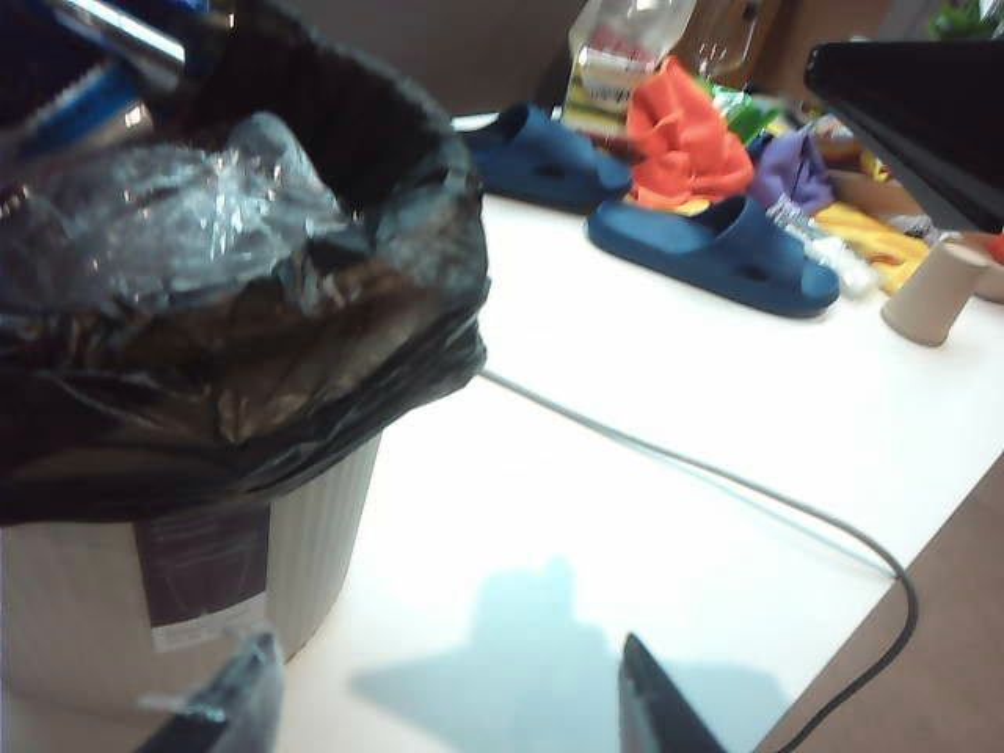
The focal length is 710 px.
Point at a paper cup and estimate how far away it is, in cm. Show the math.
Position in the image: (935, 289)
Edges: (914, 272), (960, 309)
Size in pixels = √((960 - 914)² + (309 - 272)²) = 59 px
True size ≈ 6.1 cm
Depth = focal length × true size / size in pixels = 710 × 6.1 / 59 = 73.4 cm
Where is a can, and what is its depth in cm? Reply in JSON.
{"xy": [94, 581], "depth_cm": 24.2}
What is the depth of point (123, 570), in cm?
24.0
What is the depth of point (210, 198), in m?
0.240
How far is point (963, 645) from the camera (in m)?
1.478
